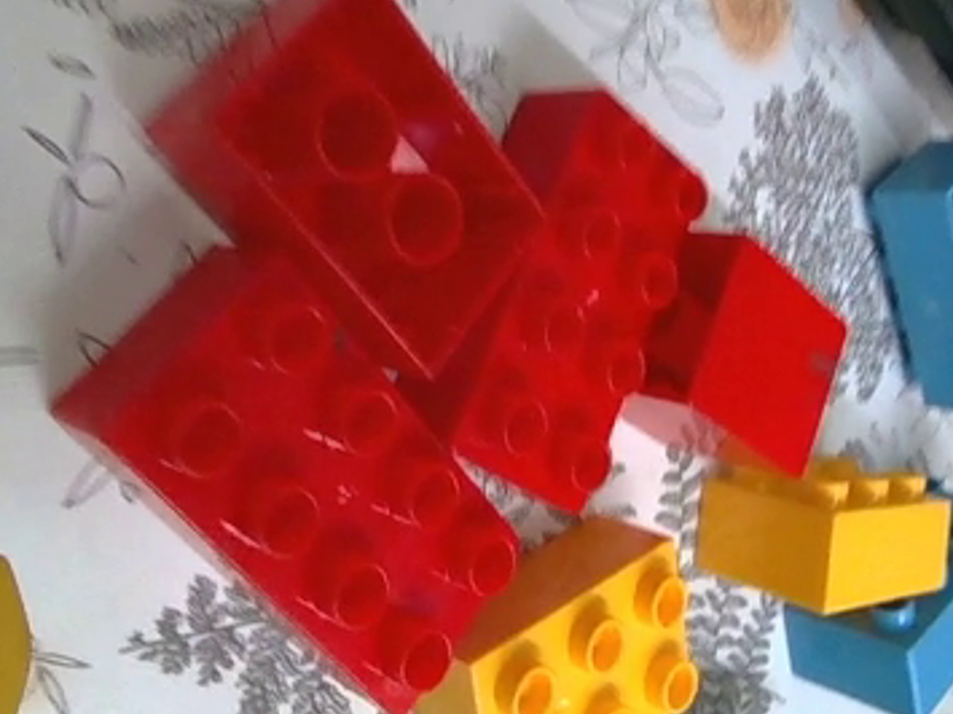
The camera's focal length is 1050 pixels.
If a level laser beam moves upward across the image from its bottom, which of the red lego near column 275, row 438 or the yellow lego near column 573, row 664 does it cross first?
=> the yellow lego
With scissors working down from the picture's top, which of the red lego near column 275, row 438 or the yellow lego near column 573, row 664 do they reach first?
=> the red lego
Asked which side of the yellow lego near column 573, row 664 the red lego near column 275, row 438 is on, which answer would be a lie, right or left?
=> right
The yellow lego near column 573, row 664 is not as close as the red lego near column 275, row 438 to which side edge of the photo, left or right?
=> left
